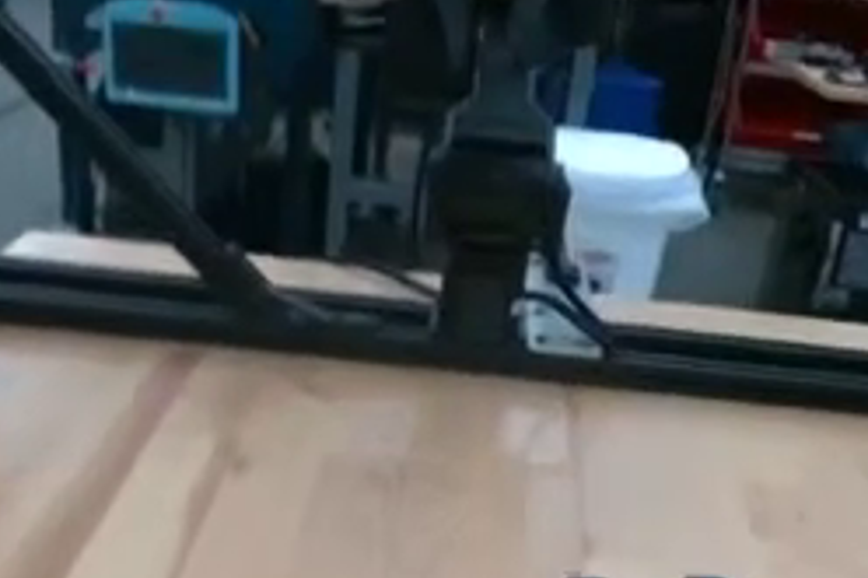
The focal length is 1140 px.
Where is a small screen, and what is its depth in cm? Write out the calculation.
Location: (159, 54)
Edges: (96, 57), (243, 57)
Span in pixels = 243 − 96 = 147 px
Real span ≈ 30.4 cm
Depth = focal length × real span ÷ span in pixels = 1140 × 30.4 ÷ 147 = 235.8 cm
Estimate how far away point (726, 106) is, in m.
3.481
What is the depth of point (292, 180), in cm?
279.5
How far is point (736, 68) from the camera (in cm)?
344.6
